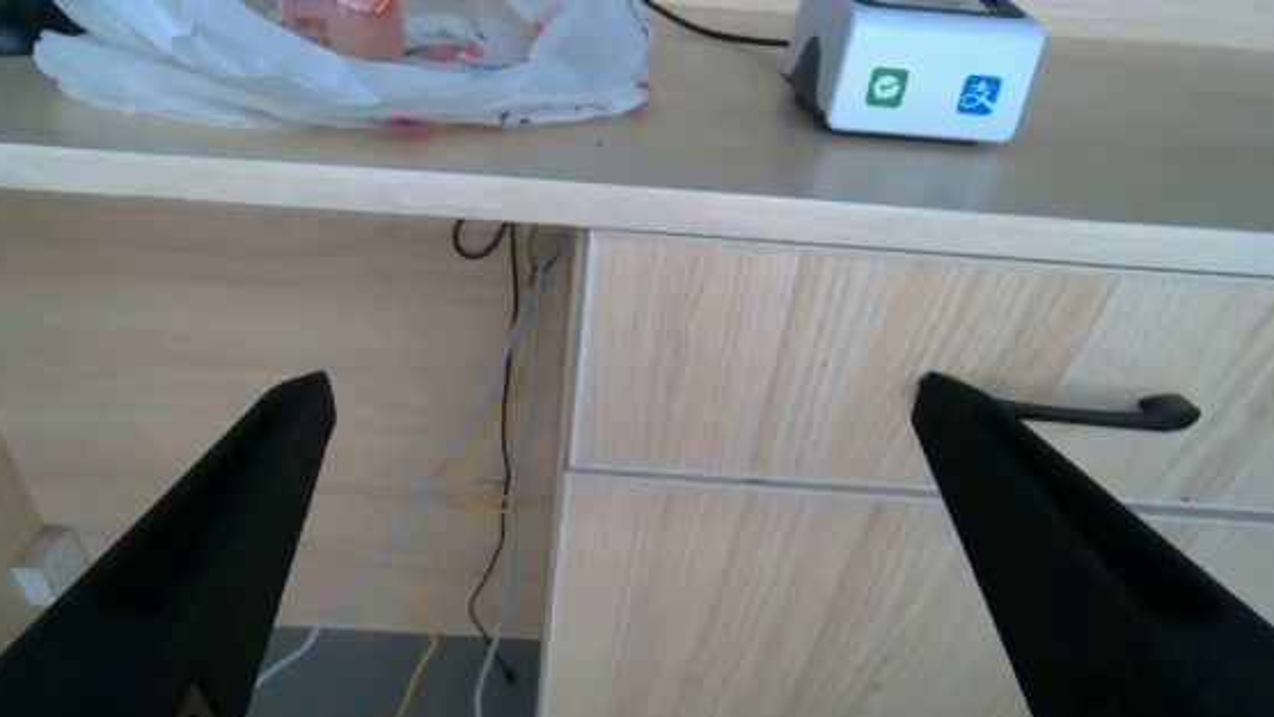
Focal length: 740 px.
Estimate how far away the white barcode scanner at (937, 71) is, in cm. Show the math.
Actual size ≈ 12.3 cm
Edges: (789, 71), (1034, 71)
Apparent size = 1034 - 789 = 245 px
Depth = focal length · actual size / apparent size = 740 · 12.3 / 245 = 37.2 cm
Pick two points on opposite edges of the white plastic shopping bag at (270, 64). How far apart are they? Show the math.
Actual size ≈ 29.8 cm
Edges: (40, 64), (645, 64)
Apparent size = 645 - 40 = 605 px
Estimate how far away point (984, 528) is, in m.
0.110
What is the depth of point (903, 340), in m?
0.342
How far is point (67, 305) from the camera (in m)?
0.943
